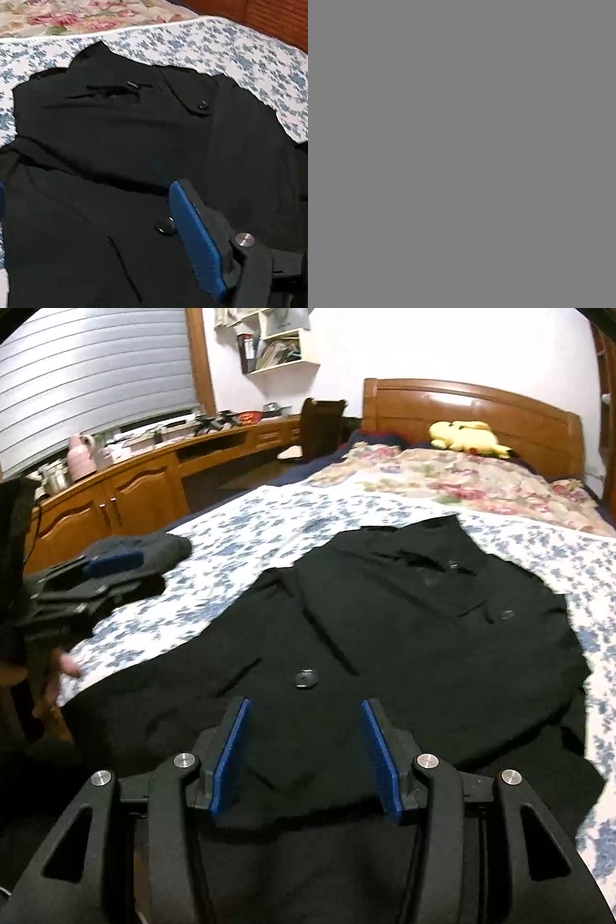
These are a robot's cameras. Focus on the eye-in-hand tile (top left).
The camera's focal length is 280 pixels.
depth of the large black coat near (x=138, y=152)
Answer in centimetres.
36.0
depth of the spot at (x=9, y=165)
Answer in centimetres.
28.2
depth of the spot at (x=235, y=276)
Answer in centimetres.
7.7
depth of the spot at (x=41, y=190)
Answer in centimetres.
27.2
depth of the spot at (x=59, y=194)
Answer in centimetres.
27.4
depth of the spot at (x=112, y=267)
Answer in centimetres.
22.1
